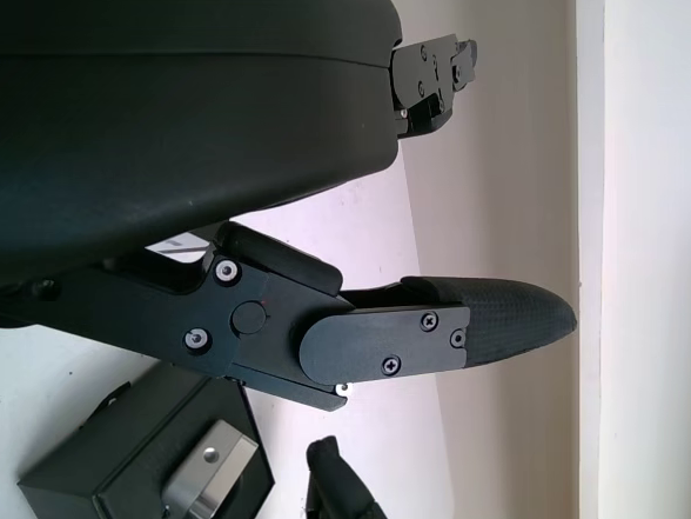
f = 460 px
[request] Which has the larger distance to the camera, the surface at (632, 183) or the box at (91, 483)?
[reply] the surface at (632, 183)
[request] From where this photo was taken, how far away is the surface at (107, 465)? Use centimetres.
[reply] 15.5 cm
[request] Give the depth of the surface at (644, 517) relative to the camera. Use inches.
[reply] 28.8 in
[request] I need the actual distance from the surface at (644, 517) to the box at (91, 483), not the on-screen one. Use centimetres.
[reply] 88.3 cm
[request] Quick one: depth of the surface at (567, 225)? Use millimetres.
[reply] 564 mm
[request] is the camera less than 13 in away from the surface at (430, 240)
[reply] no
